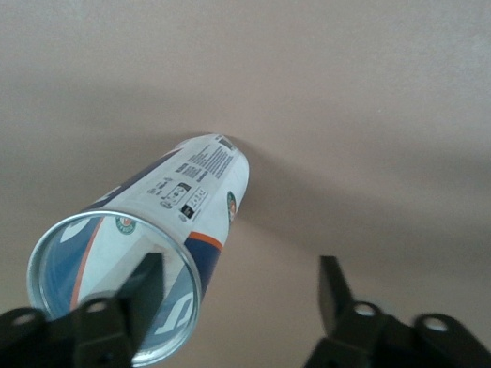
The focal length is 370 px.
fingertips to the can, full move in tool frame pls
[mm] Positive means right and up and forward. -31, 32, 11
